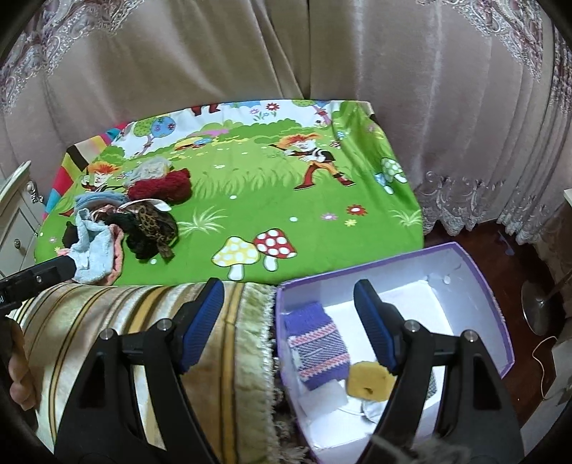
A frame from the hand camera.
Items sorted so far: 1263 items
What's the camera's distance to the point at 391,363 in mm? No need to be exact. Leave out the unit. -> 61
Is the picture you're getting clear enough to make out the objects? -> Yes, it's bright and mostly sharp, though your dark gripper parts block some of the lower area.
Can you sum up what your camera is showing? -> A green surface printed with cartoon mushrooms and plants holds a pile of crumpled fabric items, with a striped cushioned piece and a white and purple bin holding a few soft items in front of it, and grey-brown curtains behind.
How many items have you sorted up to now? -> I've sorted 1263 items so far.
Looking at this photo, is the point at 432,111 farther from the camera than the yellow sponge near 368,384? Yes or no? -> Yes
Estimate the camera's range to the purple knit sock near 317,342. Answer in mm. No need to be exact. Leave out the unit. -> 273
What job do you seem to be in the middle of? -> Probably moving fabric items into a bin
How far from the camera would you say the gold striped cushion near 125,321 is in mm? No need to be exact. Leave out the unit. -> 146
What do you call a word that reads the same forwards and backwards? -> It's called a palindrome.
